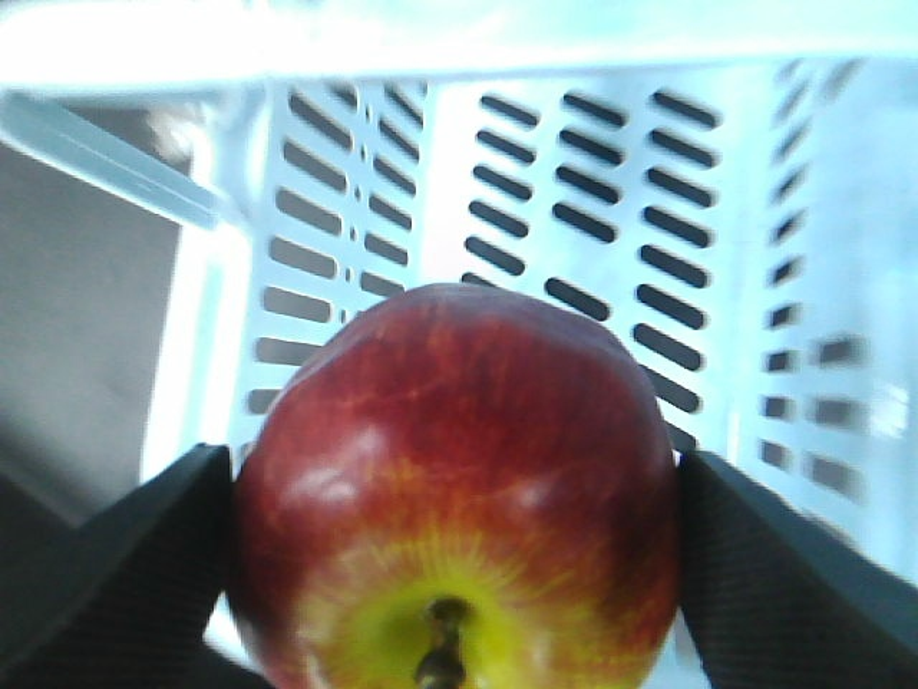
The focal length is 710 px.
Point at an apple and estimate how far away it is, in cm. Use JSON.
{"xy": [453, 501], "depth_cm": 9.2}
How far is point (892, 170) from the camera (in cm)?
17.8
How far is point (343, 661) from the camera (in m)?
0.099
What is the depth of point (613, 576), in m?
0.097
